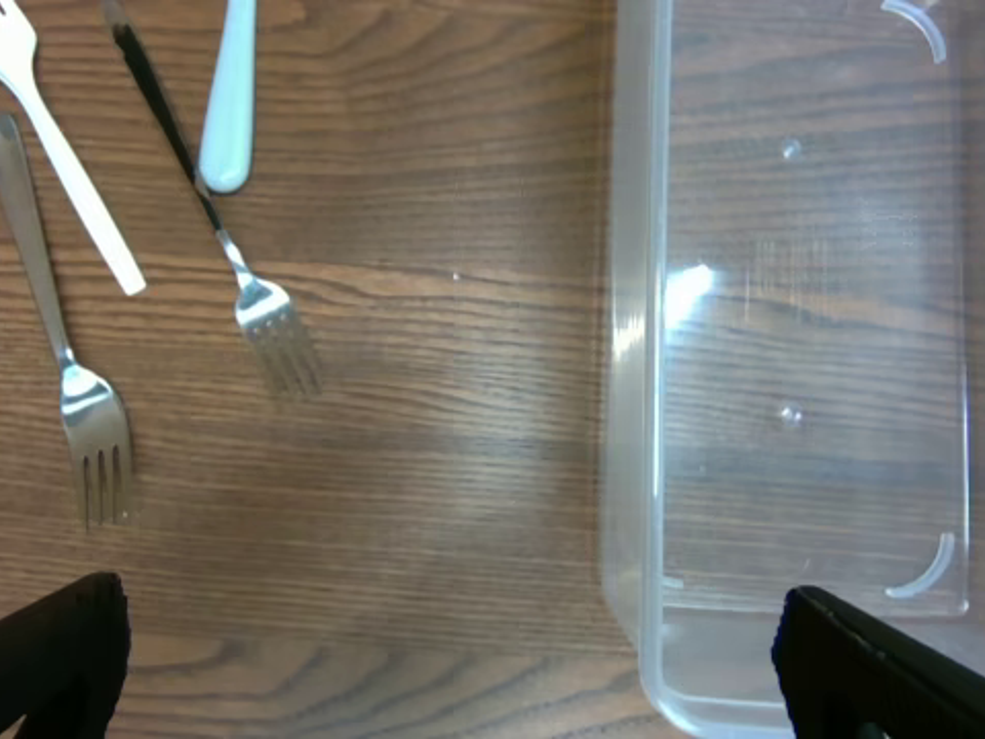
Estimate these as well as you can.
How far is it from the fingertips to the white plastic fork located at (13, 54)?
Looks like 33 cm.

